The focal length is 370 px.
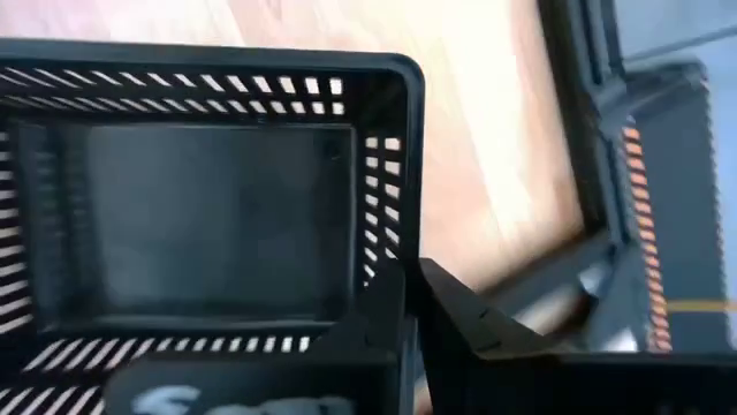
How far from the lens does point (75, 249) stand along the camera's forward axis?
0.147 meters

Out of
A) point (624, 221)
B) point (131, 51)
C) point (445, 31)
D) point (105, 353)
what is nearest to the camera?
point (131, 51)

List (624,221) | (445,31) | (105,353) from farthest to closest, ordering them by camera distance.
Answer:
(624,221) > (445,31) > (105,353)

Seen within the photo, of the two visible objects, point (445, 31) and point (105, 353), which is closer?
point (105, 353)

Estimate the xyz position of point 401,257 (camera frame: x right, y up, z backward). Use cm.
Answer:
(0.9, -1.3, -10.5)

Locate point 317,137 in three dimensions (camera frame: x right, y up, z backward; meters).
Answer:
(-0.022, 0.031, -0.159)

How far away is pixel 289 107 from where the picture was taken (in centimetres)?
13.6

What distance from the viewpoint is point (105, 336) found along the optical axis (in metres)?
0.152

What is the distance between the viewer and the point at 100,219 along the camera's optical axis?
0.147 metres

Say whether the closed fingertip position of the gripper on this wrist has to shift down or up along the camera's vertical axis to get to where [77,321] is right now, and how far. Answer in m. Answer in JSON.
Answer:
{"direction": "down", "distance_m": 0.027}

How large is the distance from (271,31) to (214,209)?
79 millimetres

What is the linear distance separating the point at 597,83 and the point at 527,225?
0.087m

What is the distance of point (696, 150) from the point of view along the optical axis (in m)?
0.220

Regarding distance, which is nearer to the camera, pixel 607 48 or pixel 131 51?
pixel 131 51

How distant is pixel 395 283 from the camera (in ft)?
0.282

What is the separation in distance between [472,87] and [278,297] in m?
0.145

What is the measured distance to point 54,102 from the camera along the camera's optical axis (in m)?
0.122

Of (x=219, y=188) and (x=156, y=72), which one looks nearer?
(x=156, y=72)

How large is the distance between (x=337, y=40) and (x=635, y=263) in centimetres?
22.7

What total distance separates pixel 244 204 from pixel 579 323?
0.696ft

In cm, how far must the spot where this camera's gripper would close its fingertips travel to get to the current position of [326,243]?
6.7

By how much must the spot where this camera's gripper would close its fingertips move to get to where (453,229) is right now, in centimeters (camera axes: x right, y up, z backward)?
(3.6, 0.8, -9.6)

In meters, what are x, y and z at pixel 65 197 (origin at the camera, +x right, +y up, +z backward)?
(-0.118, 0.005, -0.143)

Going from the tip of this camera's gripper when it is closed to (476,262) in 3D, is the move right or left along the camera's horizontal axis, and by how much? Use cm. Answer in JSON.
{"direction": "right", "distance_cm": 5.1}

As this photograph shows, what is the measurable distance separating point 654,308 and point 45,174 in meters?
0.344

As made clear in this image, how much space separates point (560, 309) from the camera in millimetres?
224

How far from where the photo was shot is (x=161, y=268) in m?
0.155
